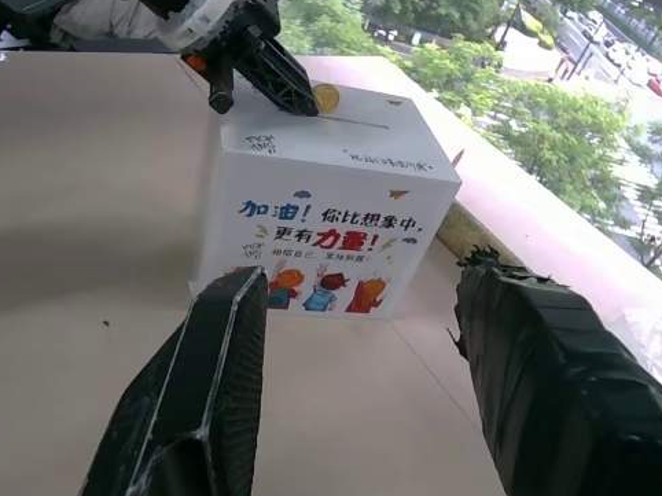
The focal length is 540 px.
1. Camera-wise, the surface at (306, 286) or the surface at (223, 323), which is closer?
surface at (223, 323)
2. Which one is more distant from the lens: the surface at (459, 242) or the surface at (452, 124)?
surface at (452, 124)
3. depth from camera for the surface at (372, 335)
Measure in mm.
447
